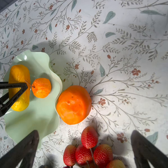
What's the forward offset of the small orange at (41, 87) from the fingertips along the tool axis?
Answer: 15.2 centimetres along the approach axis.
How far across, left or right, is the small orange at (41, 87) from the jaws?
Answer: That's 11.2 centimetres left.
